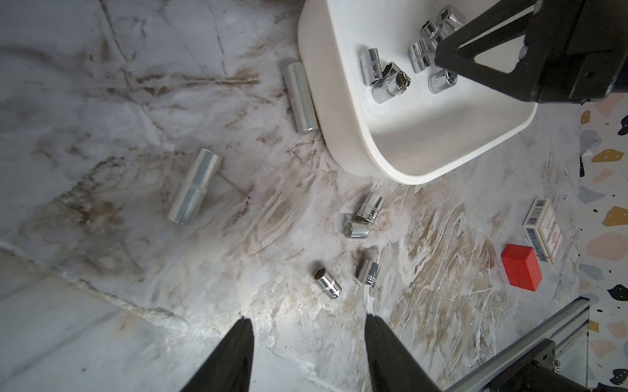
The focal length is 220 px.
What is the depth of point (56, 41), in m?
0.121
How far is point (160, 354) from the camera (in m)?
0.146
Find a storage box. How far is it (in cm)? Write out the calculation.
Location: (541, 229)
Opposite edges: (532, 204), (554, 260)
Size in pixels = √((554 − 532)² + (260 − 204)²) = 60 px
Actual size ≈ 9.5 cm
Distance = focal length × actual size / size in pixels = 220 × 9.5 / 60 = 34.8 cm
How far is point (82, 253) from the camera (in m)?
0.128
